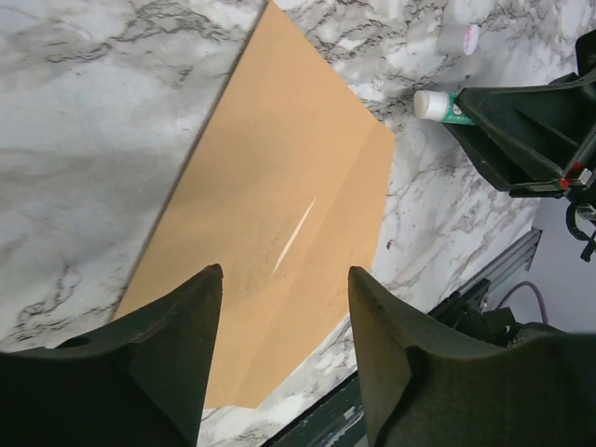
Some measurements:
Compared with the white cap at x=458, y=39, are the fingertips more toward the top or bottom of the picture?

bottom

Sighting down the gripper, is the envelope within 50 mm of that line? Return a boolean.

true

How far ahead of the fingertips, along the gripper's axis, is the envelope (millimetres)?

67

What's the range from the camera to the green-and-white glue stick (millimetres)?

236

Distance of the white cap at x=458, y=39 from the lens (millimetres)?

251

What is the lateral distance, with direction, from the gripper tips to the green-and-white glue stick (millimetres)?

94 to the right

